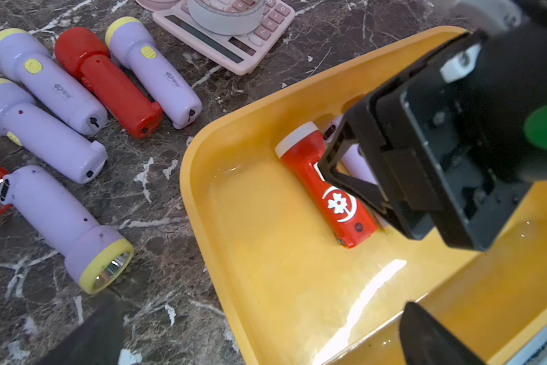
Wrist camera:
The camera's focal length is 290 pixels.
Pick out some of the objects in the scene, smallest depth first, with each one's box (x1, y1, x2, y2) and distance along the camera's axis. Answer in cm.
red flashlight: [275, 122, 378, 248]; 28.3 cm
red flashlight: [54, 28, 163, 138]; 29.2 cm
purple flashlight: [105, 17, 202, 129]; 30.0 cm

